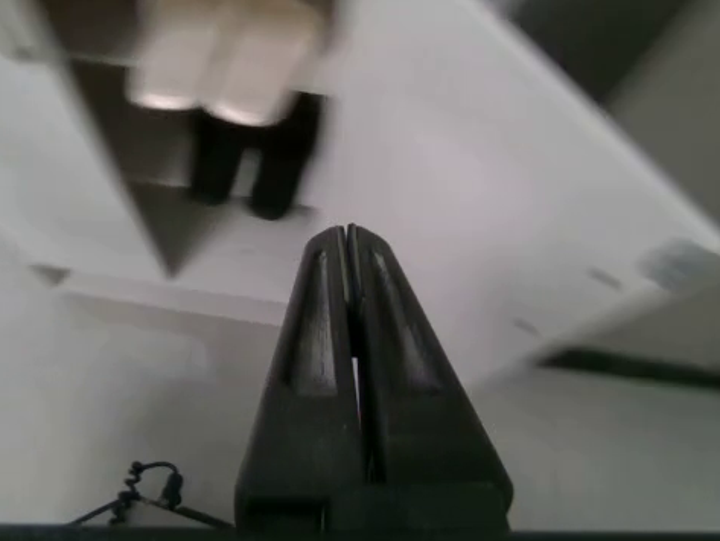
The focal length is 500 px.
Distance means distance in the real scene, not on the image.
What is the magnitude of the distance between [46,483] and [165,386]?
250mm

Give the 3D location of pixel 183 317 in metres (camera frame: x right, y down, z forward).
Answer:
(-0.346, 0.092, 0.940)

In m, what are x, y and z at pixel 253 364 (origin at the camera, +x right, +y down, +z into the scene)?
(-0.204, 0.179, 0.929)

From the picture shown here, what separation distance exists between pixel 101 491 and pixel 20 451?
0.162 meters

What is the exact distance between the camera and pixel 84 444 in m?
0.835

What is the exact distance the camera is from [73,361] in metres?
0.884

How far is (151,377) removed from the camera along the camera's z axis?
2.956ft

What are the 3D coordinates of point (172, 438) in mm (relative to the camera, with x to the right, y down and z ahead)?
(-338, 302, 864)

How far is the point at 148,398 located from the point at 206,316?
18.5cm

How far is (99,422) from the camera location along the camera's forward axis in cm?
85.3

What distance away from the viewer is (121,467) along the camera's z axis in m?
0.830

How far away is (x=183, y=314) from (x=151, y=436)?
0.751 feet

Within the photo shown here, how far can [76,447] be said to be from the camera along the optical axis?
831 mm

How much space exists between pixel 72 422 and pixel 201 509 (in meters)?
0.282

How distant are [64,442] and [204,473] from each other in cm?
25.7

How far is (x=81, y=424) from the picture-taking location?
2.777 feet

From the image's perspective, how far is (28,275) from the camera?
92.8cm

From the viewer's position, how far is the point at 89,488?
2.653ft
